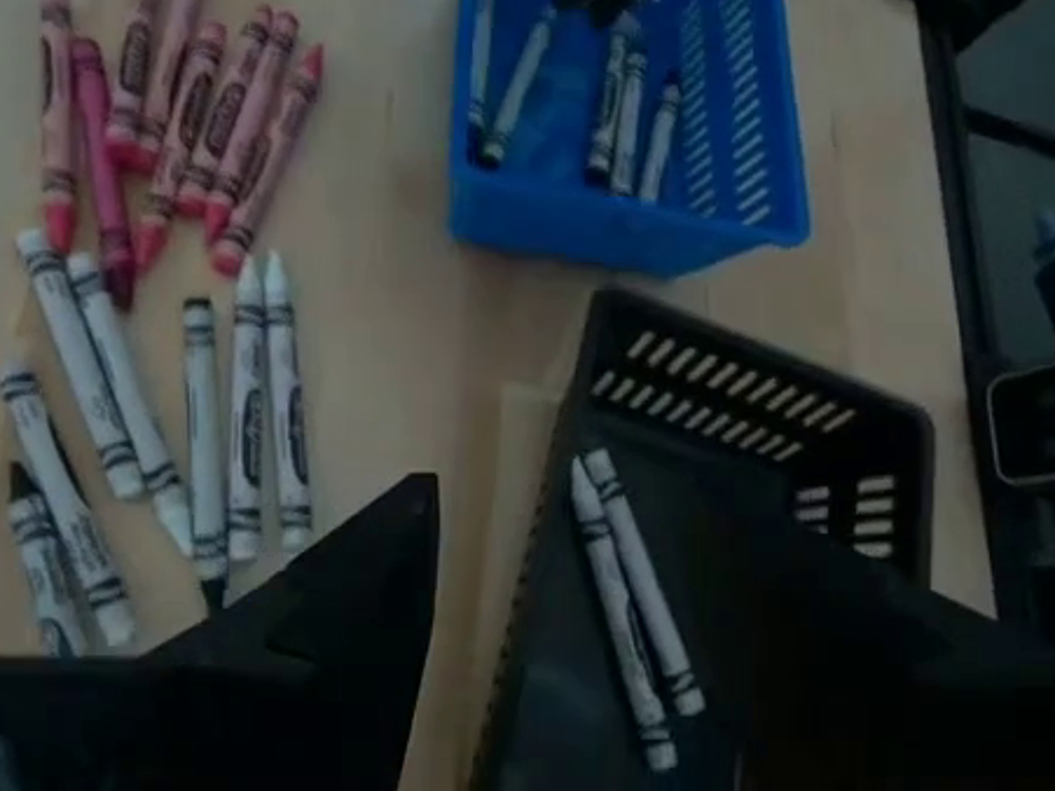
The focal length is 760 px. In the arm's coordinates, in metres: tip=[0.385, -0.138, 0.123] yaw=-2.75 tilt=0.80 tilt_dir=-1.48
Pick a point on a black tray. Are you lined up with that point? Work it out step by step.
Black tray: pixel (738, 537)
Spot straight below the gripper: (408, 610)
Error right in the image ≈ 0.010 m
Error up in the image ≈ -0.009 m (measured parallel to the ground, though from here the point appears above the landing spot)
Image right, in the arm's axes = (cos(yaw), sin(yaw)) = (cos(-2.75), sin(-2.75)) = (-0.924, -0.382)
Image up, in the arm's axes = (-sin(yaw), cos(yaw)) = (0.382, -0.924)
Move = error right * image right + error up * image up = 0.010 * (-0.924, -0.382) + (-0.009) * (0.382, -0.924) = (-0.013, 0.004) m
Target = tip + move = (0.385, -0.138) + (-0.013, 0.004) = (0.372, -0.134) m
Distance to move = sqrt((-0.013)^2 + 0.004^2) = 0.014 m
Lined up (within 0.02 m)? 0.014 < 0.02, so yes
